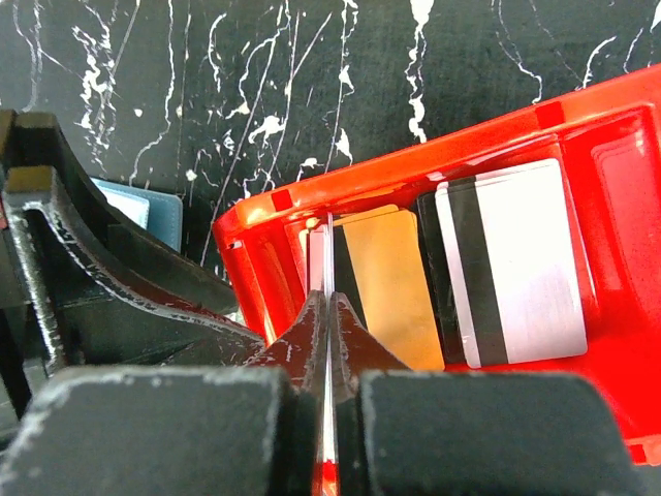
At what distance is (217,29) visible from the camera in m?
0.217

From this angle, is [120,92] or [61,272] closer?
[61,272]

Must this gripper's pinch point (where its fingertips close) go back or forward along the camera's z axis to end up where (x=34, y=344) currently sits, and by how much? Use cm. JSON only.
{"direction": "back", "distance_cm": 3.0}

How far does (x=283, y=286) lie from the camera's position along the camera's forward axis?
0.192 metres

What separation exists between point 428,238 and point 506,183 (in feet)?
0.137

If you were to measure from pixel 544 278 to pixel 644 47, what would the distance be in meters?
0.111

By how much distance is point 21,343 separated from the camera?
122mm

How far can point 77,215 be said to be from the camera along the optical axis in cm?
11.7

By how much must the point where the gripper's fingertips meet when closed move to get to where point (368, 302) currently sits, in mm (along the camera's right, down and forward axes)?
(18, 4, 43)

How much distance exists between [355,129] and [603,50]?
117mm

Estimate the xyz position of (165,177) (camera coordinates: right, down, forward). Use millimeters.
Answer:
(-99, -44, 236)

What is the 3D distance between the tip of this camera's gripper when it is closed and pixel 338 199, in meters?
0.040

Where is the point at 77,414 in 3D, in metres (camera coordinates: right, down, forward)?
(-0.021, 0.013, 0.032)

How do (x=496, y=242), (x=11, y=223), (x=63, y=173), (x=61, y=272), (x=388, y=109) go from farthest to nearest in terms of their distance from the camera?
(x=388, y=109) > (x=496, y=242) > (x=63, y=173) > (x=61, y=272) > (x=11, y=223)

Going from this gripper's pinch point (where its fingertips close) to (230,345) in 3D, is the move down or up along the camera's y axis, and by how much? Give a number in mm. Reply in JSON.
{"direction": "down", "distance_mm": 21}

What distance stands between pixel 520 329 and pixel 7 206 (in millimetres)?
195

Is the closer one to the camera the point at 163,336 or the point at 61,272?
the point at 61,272

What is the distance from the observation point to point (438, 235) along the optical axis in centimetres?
18.9

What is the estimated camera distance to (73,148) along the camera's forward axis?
0.247 metres

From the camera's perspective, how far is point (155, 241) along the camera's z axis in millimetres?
183

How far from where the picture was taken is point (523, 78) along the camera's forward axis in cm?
18.9

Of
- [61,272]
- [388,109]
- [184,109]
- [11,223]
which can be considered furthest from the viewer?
[184,109]

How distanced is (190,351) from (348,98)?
14.3 cm

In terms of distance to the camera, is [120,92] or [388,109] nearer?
[388,109]

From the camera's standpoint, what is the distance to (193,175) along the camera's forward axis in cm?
23.2

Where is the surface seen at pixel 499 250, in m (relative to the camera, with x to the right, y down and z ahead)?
(0.075, -0.001, 0.185)

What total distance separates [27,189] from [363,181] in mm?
99
